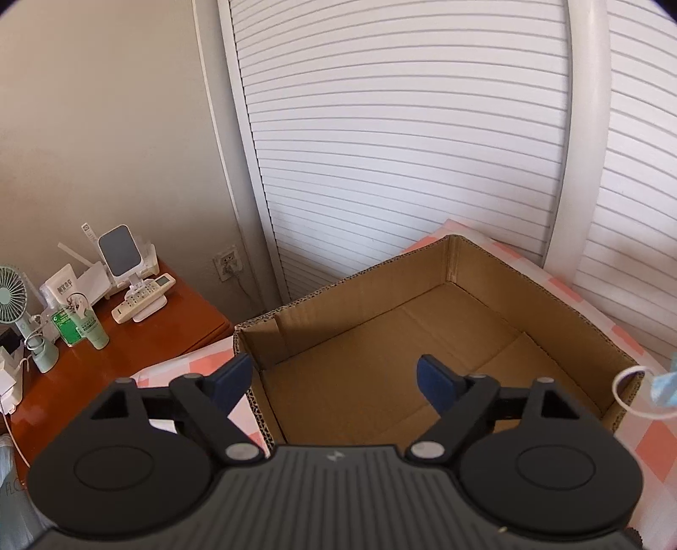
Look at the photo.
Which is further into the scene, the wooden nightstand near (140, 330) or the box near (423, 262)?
the wooden nightstand
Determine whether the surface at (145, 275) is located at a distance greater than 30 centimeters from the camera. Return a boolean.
true
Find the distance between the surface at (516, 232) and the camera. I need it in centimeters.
42.3 centimeters
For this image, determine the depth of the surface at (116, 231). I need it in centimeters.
44.5 centimeters
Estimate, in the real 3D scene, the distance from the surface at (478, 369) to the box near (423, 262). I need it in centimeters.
12.4 centimeters
